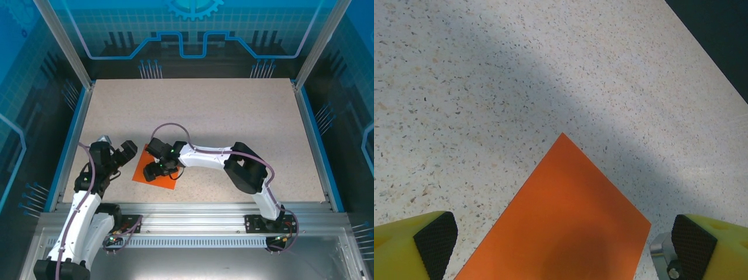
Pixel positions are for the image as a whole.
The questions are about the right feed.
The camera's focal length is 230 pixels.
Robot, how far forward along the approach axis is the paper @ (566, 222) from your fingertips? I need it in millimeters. 115 mm.
